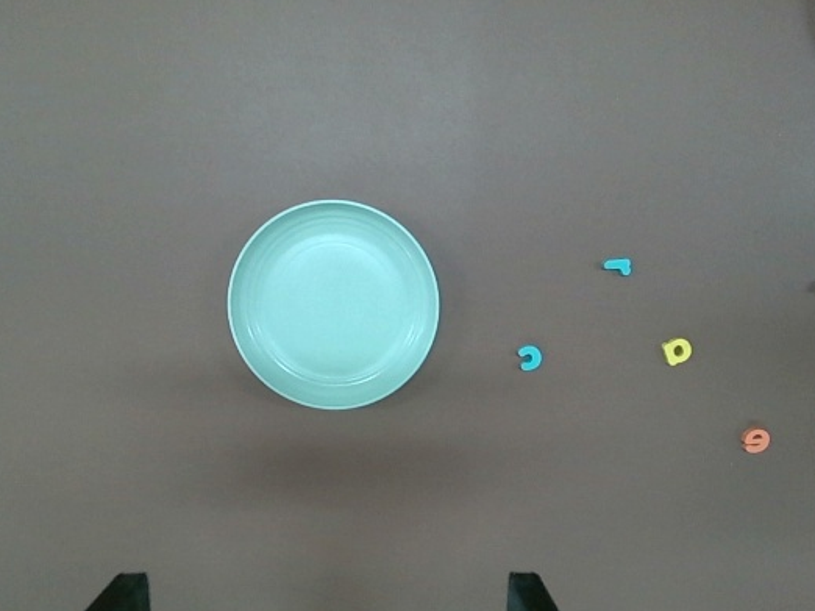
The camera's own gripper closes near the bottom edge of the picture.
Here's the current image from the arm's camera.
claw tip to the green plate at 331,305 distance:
43.7 cm.
